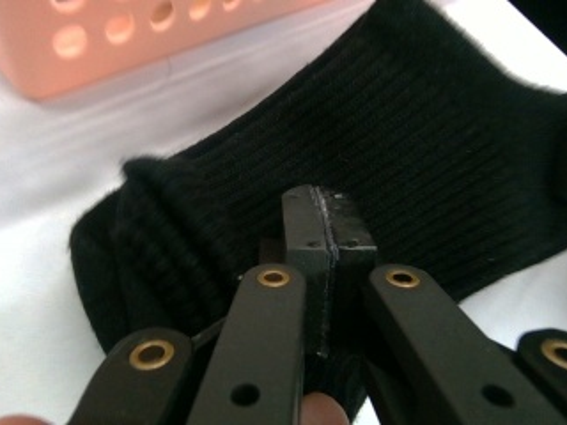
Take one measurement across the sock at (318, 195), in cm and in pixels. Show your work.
Actual size ~ 12.9 cm
Edge pixels: (83, 306), (541, 92)
Size in the image = sqrt((541 - 83)**2 + (306 - 92)**2) = 506 px
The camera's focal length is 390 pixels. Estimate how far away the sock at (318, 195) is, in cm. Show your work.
Distance = focal length * actual size / size in the image = 390 * 12.9 / 506 = 9.9 cm
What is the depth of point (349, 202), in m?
0.09
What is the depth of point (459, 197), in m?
0.10
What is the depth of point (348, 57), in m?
0.10
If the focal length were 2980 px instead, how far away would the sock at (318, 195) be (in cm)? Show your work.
Distance = focal length * actual size / size in the image = 2980 * 12.9 / 506 = 76.0 cm
